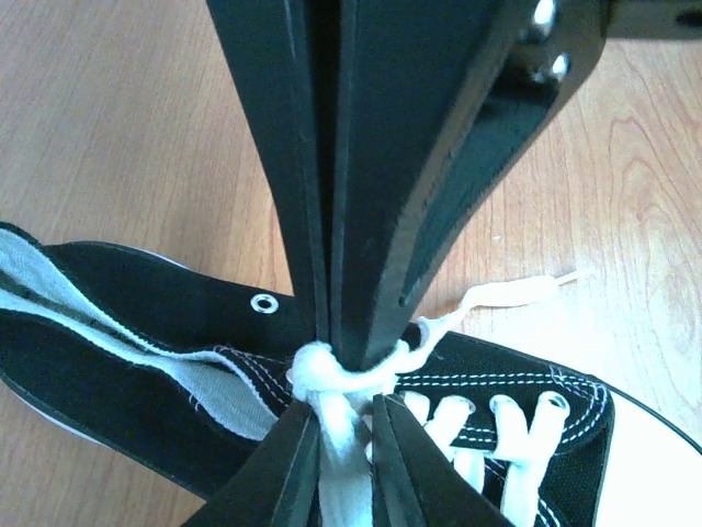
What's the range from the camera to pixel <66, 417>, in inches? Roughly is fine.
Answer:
~5 inches.
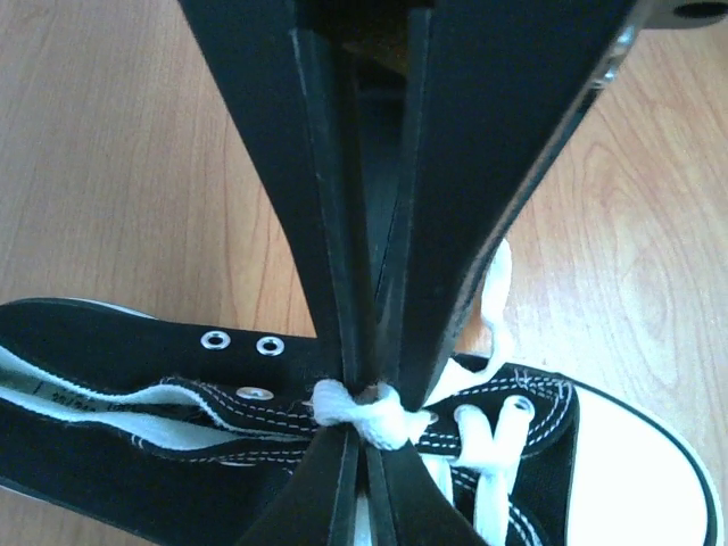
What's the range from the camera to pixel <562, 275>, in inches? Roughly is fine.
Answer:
~8 inches.
